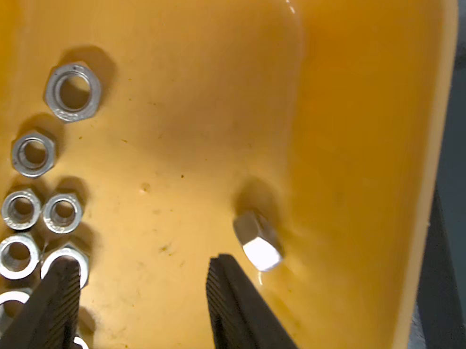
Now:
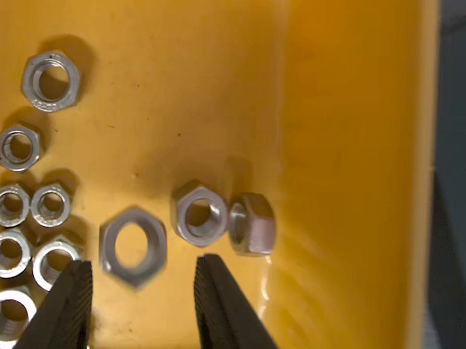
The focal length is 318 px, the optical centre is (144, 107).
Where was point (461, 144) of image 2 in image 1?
[463, 175]
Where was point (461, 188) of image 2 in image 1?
[460, 215]
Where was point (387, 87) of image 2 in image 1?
[409, 130]
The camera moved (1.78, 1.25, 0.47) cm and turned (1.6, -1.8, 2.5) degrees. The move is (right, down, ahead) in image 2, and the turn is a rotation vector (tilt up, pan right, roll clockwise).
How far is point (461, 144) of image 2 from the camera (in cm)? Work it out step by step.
In image 1: (463, 175)
Lens distortion: small
Corrected for the turn = (463, 175) rotated by (-1.6, 1.8, -2.5) degrees = (489, 172)
Parallax in x = 489 − 461 = 28 px
Pixels from centre = 489 − 144 = 345 px
Depth = (focal length × move right − pixels from centre × move ahead) / parallax = (318 × 1.78 − 345 × 0.47) / 28 = (566.04 − 162.15) / 28 = 403.89 / 28 = 14.4 cm
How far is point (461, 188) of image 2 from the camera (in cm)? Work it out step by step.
In image 1: (460, 215)
Lens distortion: small, but non-square pixels can throw off triangulation
Depth ≈ 14.5 cm
